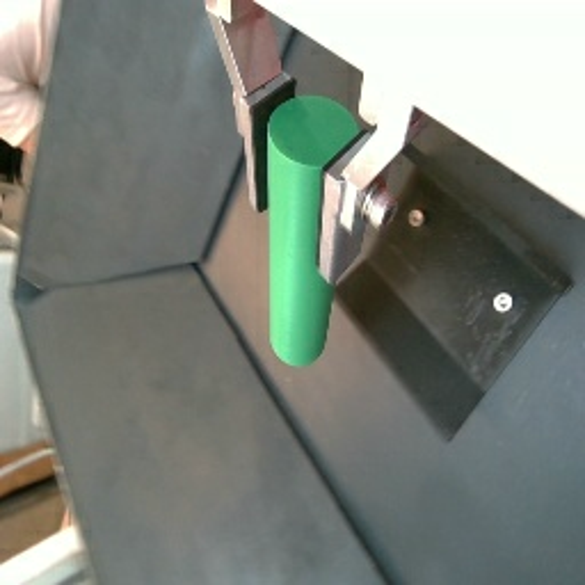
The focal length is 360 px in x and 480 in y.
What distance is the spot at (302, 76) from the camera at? around 34.9 centimetres
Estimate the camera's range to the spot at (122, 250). around 44.1 centimetres
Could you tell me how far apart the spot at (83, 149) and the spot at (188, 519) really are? around 31.7 centimetres
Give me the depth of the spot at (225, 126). around 38.2 centimetres
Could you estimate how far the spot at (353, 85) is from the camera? around 31.7 centimetres
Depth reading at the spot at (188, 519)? around 33.2 centimetres
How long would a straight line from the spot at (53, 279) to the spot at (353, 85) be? around 40.7 centimetres
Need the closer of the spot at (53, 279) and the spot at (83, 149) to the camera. the spot at (83, 149)
